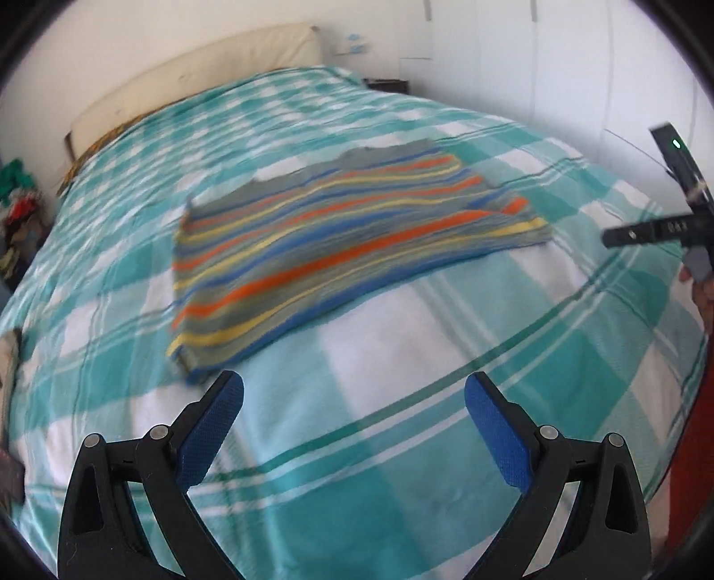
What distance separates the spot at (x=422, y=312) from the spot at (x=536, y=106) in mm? 1331 millimeters.
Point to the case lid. No case lid in this image.
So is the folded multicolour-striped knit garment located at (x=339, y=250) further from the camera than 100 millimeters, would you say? Yep.
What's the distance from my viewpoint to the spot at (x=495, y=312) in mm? 177 millimeters.
